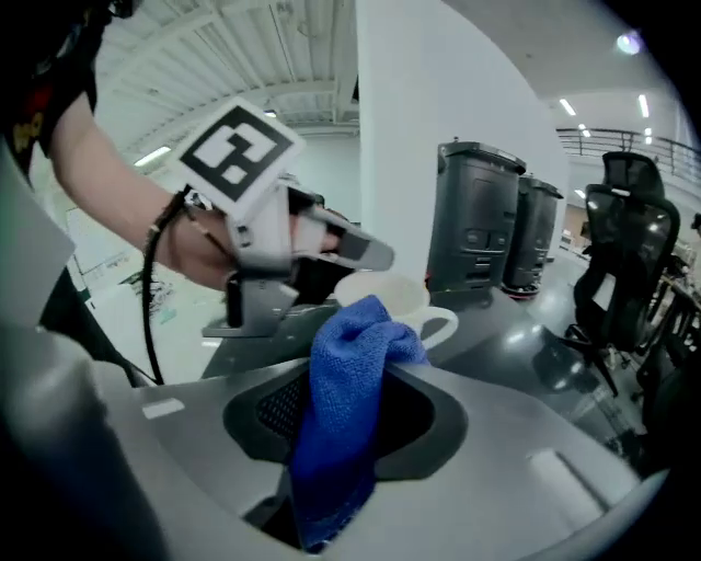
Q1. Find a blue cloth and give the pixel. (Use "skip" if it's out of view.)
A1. (x=347, y=384)

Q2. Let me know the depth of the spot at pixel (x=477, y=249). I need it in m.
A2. 0.781 m

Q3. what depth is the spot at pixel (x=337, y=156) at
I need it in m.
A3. 3.115 m

